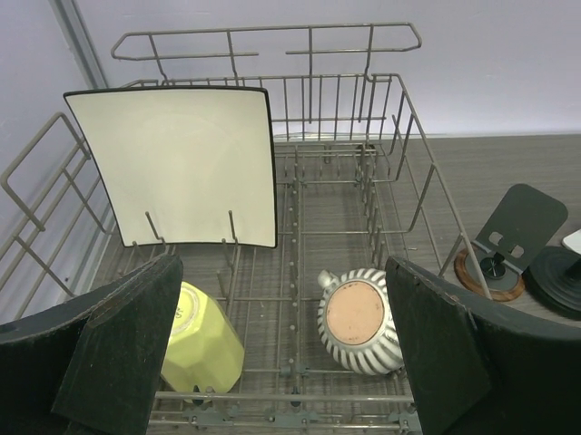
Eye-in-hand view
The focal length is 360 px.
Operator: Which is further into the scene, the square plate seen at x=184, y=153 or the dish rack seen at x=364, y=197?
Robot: The dish rack is further.
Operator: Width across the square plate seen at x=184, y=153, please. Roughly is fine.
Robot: Maybe 21 centimetres.
